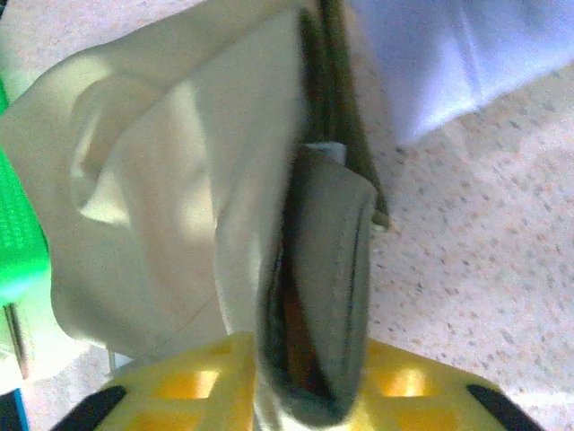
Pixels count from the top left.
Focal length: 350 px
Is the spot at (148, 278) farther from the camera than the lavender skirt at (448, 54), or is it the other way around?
spot at (148, 278)
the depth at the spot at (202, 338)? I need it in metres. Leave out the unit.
0.273
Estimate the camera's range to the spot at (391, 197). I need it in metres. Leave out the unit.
0.173
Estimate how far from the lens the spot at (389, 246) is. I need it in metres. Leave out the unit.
0.177
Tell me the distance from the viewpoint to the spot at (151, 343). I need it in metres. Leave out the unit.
0.312
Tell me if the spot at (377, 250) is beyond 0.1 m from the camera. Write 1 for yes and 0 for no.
1
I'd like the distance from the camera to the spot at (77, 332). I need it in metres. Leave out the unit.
0.345
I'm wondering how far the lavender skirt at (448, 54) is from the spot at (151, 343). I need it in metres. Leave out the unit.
0.318
